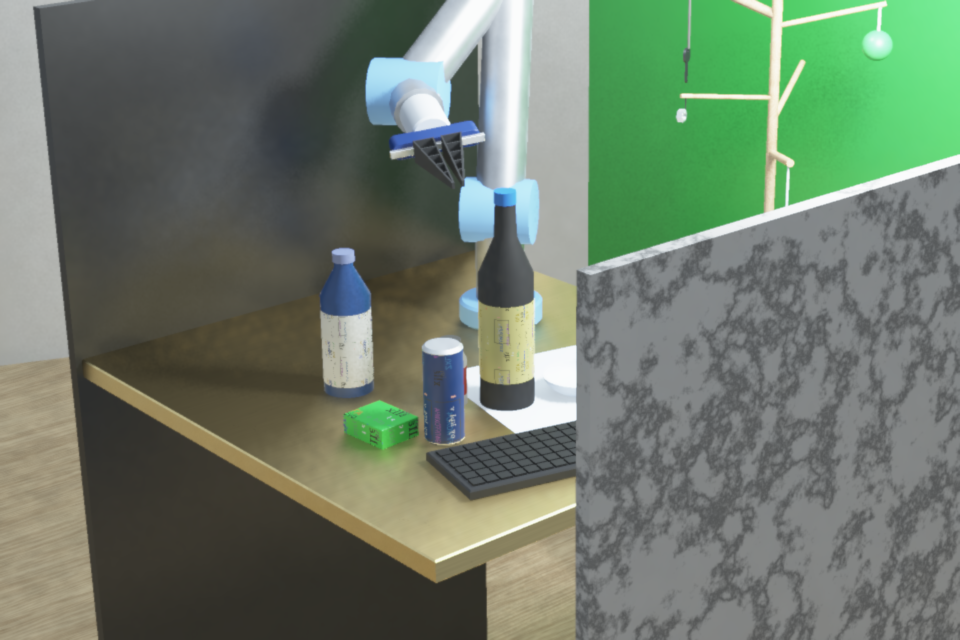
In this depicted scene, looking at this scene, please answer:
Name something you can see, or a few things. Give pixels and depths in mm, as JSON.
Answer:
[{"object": "can", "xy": [443, 391], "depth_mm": 2326}, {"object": "box", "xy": [381, 424], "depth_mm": 2358}]

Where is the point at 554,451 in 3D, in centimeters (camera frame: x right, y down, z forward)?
(9.5, 16.7, 229.6)

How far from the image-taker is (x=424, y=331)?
2.751 m

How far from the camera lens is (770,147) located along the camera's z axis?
2.608 metres

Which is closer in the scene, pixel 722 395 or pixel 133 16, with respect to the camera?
pixel 722 395

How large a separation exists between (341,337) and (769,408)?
0.733 metres

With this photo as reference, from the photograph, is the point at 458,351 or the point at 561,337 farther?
the point at 561,337

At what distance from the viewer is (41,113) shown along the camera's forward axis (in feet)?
14.997

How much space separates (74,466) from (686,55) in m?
2.068

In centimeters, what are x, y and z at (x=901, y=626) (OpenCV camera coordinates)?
(52.2, 38.0, 224.3)

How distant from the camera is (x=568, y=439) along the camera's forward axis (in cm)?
232.9

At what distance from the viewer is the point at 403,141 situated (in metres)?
2.509

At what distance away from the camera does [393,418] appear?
7.793 ft

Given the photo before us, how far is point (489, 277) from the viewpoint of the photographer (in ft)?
7.877

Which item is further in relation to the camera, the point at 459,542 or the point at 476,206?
the point at 476,206

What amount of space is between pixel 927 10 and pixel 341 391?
1.008m

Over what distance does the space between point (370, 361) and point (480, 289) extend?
0.678ft

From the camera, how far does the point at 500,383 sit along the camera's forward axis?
96.29 inches
